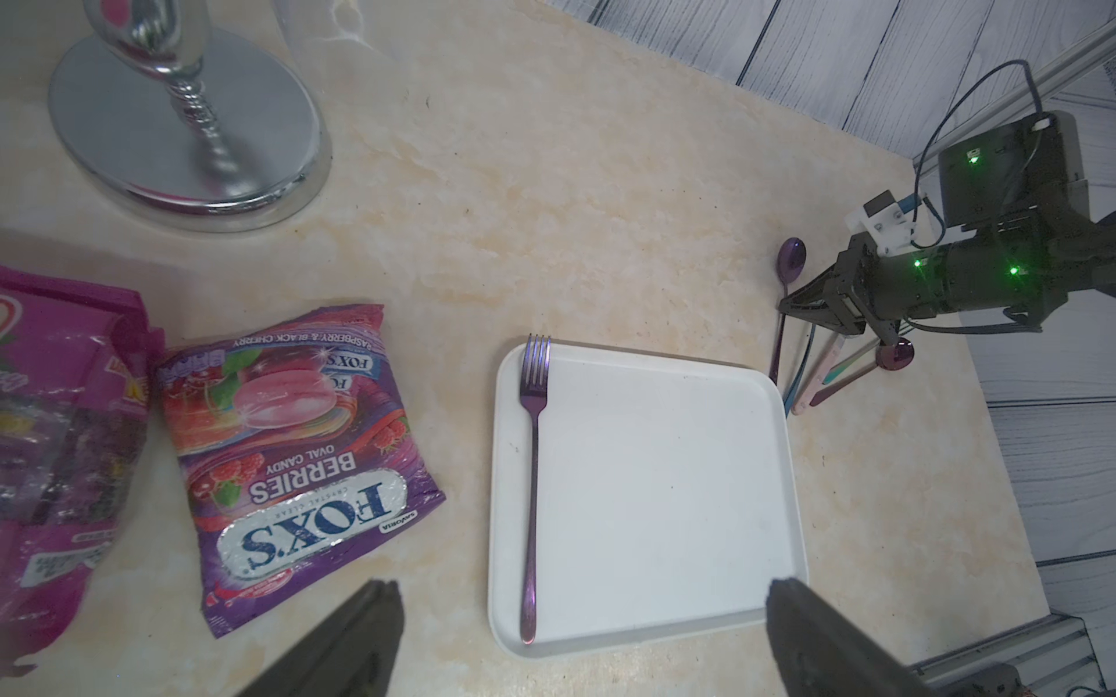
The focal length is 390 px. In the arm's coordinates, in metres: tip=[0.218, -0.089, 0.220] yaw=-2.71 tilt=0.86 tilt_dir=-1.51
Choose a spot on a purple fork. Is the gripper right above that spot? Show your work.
Purple fork: pixel (535, 482)
Going straight down, the gripper lands at: (457, 532)
Gap right in the image ~ 0.054 m
Gap up in the image ~ 0.032 m
Image right, in the arm's axes = (cos(yaw), sin(yaw)) = (cos(-2.71), sin(-2.71)) = (-0.908, -0.418)
Image up, in the arm's axes = (-sin(yaw), cos(yaw)) = (0.418, -0.908)
Move = gap right * image right + gap up * image up = 0.054 * (-0.908, -0.418) + 0.032 * (0.418, -0.908) = (-0.036, -0.052) m
Goal = tip + move = (0.218, -0.089) + (-0.036, -0.052) = (0.182, -0.141) m
Length of the move = sqrt((-0.036)**2 + (-0.052)**2) = 0.063 m
Lined up (within 0.02 m)? 0.063 >= 0.02, so no
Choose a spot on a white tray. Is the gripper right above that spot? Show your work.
White tray: pixel (664, 482)
Going straight down, the gripper lands at: (457, 532)
Gap right in the image ~ 0.174 m
Gap up in the image ~ 0.034 m
Image right, in the arm's axes = (cos(yaw), sin(yaw)) = (cos(-2.71), sin(-2.71)) = (-0.908, -0.418)
Image up, in the arm's axes = (-sin(yaw), cos(yaw)) = (0.418, -0.908)
Move = gap right * image right + gap up * image up = 0.174 * (-0.908, -0.418) + 0.034 * (0.418, -0.908) = (-0.144, -0.104) m
Goal = tip + move = (0.218, -0.089) + (-0.144, -0.104) = (0.074, -0.193) m
Length of the move = sqrt((-0.144)**2 + (-0.104)**2) = 0.178 m
Lined up (within 0.02 m)? 0.178 >= 0.02, so no
